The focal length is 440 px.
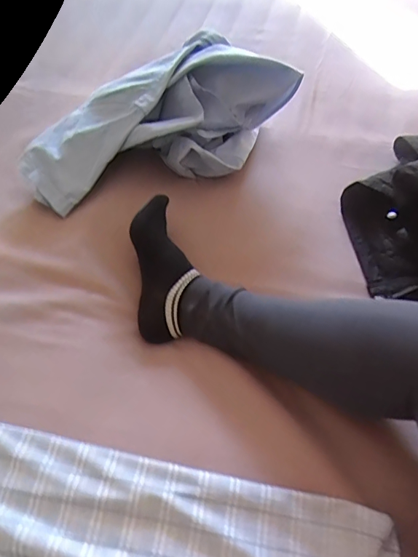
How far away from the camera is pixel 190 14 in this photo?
112.7cm

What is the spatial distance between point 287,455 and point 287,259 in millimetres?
304

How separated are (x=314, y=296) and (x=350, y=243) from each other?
113mm

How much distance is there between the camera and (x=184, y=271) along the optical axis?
24.97 inches

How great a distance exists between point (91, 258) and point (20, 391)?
219mm

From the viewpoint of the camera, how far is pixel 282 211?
0.753 m

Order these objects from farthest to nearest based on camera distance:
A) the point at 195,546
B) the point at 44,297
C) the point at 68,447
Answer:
the point at 44,297
the point at 68,447
the point at 195,546

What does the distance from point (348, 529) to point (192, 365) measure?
25.4 cm

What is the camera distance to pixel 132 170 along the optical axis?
0.784 meters

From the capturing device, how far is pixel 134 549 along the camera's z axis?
45.4cm

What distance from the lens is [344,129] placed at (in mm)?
872

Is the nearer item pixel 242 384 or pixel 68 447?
pixel 68 447

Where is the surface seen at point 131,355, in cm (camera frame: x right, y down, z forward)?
(-10.5, 10.4, 59.8)

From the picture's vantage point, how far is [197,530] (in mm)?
458

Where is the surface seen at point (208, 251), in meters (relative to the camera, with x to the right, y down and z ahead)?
(-0.001, -0.045, 0.720)

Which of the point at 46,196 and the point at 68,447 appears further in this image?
the point at 46,196

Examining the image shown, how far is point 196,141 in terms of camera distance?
0.747 metres

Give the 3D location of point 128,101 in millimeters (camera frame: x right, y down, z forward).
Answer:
(-134, -296, 735)

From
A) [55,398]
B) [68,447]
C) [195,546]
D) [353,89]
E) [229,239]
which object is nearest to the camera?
[195,546]

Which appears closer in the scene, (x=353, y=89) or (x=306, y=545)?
(x=306, y=545)

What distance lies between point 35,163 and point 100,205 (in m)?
0.124

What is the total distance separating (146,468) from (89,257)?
331 mm

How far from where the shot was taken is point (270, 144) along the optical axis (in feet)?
2.748
